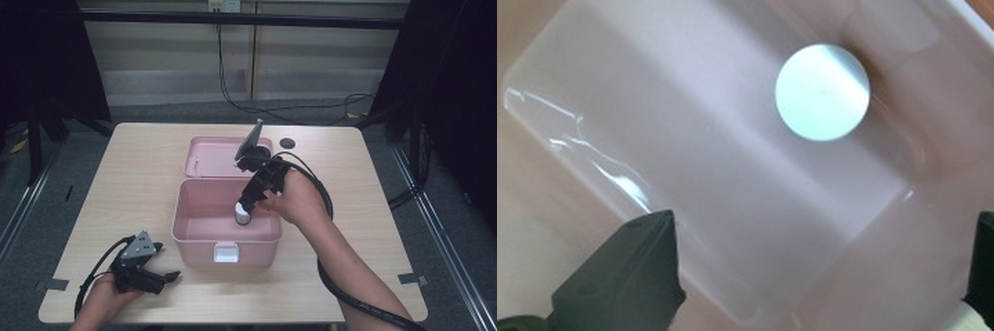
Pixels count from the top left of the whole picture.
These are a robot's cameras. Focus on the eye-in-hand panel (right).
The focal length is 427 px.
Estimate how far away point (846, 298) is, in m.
0.202
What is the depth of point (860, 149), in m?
0.238
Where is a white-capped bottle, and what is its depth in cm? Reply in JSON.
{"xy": [822, 90], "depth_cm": 18.0}
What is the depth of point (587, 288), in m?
0.068
